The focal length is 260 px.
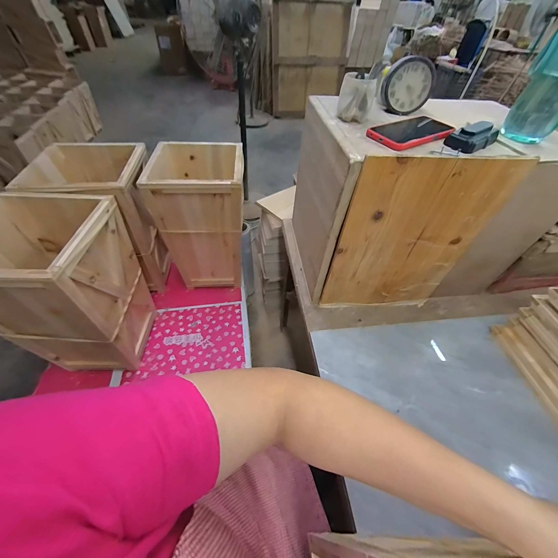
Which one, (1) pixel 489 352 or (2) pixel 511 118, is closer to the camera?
(2) pixel 511 118

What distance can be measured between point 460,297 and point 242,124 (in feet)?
4.93

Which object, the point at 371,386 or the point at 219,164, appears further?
the point at 219,164

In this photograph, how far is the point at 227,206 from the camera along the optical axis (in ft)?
2.32

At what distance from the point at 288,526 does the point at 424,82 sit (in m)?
0.86

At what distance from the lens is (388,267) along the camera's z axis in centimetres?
56.1

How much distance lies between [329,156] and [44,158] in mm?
759

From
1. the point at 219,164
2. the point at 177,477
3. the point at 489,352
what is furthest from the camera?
the point at 219,164

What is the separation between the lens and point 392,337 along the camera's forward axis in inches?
23.11

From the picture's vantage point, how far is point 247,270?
4.301 feet

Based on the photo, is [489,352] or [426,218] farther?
[489,352]

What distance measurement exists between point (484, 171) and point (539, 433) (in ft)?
1.60

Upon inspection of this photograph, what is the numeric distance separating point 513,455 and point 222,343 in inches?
28.25

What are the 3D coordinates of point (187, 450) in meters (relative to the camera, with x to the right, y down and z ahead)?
(-0.060, 0.111, 0.166)

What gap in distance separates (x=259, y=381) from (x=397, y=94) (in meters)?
0.61

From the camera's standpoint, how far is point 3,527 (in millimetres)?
96

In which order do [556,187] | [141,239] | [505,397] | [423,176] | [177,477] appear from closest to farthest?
[177,477]
[423,176]
[556,187]
[505,397]
[141,239]

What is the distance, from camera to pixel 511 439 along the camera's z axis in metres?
0.46

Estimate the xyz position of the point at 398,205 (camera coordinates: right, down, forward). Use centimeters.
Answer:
(20.6, -12.6, 44.0)

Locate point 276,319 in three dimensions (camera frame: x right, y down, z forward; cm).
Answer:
(-1.5, 21.5, 134.5)

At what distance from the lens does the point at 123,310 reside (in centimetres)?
65.6

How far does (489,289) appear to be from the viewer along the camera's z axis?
706 mm

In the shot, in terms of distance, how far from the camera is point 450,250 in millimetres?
537
